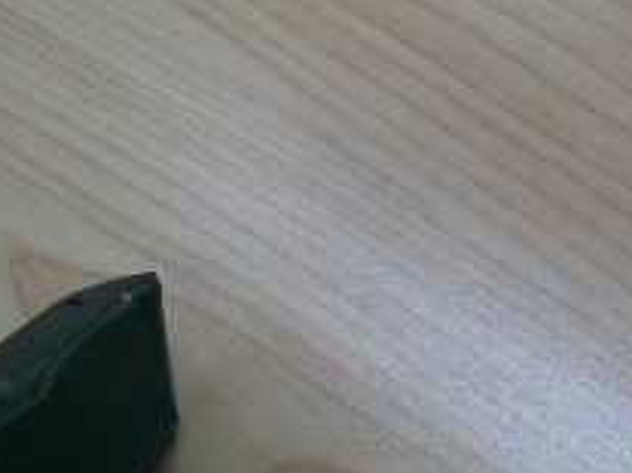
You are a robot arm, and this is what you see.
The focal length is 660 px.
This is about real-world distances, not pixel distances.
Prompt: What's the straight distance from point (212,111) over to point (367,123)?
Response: 3 centimeters

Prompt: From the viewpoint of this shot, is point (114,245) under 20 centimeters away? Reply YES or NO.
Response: YES

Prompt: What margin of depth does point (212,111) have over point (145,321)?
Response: 5 centimeters

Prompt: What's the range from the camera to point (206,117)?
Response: 13 centimeters

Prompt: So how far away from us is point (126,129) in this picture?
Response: 13 centimeters

